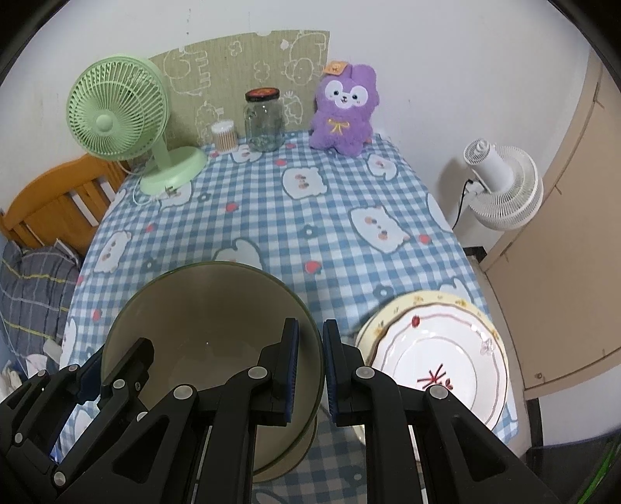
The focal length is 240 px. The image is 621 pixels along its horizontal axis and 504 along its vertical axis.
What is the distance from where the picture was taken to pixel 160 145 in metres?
0.396

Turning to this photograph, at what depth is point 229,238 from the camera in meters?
0.357

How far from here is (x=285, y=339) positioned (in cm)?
10.1

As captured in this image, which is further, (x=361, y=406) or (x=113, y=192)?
(x=113, y=192)

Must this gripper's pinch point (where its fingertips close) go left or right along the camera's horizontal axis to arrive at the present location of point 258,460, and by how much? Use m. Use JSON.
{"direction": "left", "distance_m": 0.024}

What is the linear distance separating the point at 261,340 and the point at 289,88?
1.805 feet

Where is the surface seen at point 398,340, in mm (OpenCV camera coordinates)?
(92, 78, 227)

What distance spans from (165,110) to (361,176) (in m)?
0.392

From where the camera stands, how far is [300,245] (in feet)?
1.153

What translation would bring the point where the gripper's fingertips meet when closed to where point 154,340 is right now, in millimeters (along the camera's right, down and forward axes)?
(-107, 14, 4)

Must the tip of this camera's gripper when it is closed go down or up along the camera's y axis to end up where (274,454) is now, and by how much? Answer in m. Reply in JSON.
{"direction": "down", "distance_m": 0.046}

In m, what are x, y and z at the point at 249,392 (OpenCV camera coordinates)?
(-0.019, 0.041, 0.068)

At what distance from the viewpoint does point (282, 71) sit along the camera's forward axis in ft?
1.334

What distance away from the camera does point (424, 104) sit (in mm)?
495

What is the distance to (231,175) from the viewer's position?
450 mm

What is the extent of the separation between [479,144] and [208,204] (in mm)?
694

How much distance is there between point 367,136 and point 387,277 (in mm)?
332

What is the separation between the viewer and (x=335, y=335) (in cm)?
10.5

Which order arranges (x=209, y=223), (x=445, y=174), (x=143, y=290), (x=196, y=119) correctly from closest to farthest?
1. (x=143, y=290)
2. (x=209, y=223)
3. (x=196, y=119)
4. (x=445, y=174)

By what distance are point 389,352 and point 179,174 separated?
1.637 ft

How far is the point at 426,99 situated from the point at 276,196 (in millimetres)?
513

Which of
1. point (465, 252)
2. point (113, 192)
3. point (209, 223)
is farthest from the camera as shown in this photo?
point (465, 252)

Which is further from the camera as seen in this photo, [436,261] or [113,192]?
[113,192]

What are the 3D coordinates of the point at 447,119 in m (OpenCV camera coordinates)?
(0.418, -0.442, 0.529)

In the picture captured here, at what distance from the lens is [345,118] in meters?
0.426

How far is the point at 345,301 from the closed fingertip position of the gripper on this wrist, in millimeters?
179

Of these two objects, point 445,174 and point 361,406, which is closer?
point 361,406
